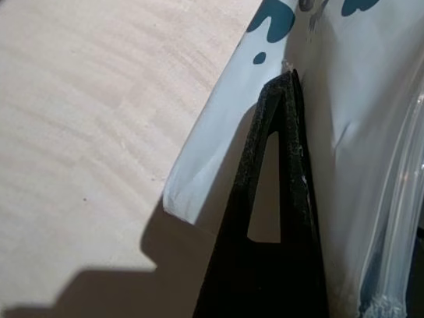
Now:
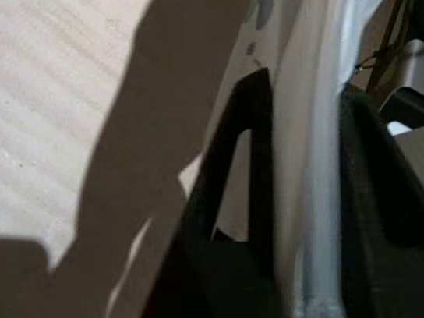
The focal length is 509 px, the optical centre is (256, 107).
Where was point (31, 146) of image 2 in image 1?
[162, 164]
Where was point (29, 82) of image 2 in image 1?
[165, 111]
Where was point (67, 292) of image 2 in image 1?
[180, 292]
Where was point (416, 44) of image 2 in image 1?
out of view
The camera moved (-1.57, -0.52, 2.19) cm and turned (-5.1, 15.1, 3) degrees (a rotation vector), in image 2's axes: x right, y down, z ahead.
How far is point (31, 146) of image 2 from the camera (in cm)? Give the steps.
In image 1: (162, 164)
Lens distortion: small
Corrected for the turn = (162, 164) rotated by (5.1, -15.1, -3) degrees = (16, 130)
Shift in y = 130 - 146 = -16 px
Pixels from centre = 130 - 107 = 23 px
Depth = (focal length × move down - pixels from centre × move ahead) / shift = (509 × (-0.52) - 23 × 2.19) / (-16) = (-264.68 - 50.37) / (-16) = -315.05 / (-16) = 19.7 cm
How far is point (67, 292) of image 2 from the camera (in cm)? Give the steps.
In image 1: (180, 292)
Lens distortion: small
Corrected for the turn = (180, 292) rotated by (5.1, -15.1, -3) degrees = (48, 261)
Shift in y = 261 - 292 = -31 px
Pixels from centre = 261 - 107 = 154 px
Depth = (focal length × move down - pixels from centre × move ahead) / shift = (509 × (-0.52) - 154 × 2.19) / (-31) = (-264.68 - 337.26) / (-31) = -601.94 / (-31) = 19.4 cm
